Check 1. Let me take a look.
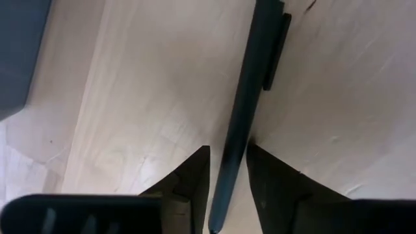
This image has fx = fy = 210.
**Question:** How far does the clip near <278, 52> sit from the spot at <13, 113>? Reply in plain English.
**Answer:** 15.0 centimeters

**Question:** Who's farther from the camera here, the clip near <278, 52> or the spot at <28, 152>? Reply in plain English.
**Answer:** It would be the spot at <28, 152>.

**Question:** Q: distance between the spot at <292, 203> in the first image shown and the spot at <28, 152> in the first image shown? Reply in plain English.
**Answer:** It comes to 16.8 centimeters.

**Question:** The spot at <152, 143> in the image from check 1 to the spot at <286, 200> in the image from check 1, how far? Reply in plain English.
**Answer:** Straight line: 7.5 centimeters.

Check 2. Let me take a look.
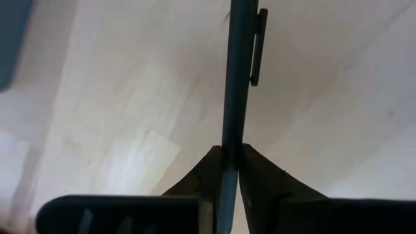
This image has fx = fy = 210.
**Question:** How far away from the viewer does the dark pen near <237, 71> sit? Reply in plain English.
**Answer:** That's 9.2 centimeters.

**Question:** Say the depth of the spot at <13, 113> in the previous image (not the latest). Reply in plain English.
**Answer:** Approximately 12.3 centimeters.

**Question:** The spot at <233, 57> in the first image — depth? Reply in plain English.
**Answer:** Maybe 8.3 centimeters.

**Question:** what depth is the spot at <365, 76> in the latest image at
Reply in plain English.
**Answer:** That's 10.8 centimeters.

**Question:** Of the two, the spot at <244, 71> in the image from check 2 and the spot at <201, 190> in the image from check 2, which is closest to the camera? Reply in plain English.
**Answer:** It looks like the spot at <201, 190> in the image from check 2 is nearer.

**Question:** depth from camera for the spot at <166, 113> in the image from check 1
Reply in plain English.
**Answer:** Its depth is about 10.4 centimeters.

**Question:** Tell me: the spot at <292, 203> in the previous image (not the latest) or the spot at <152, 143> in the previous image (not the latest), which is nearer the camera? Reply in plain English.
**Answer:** Pretty sure it's the spot at <292, 203> in the previous image (not the latest).

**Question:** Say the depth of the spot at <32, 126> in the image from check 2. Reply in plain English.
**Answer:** About 16.5 centimeters.

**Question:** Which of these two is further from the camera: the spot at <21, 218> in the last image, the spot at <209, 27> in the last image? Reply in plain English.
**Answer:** Looks like the spot at <21, 218> in the last image.

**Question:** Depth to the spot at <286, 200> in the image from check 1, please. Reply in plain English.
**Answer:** About 6.2 centimeters.

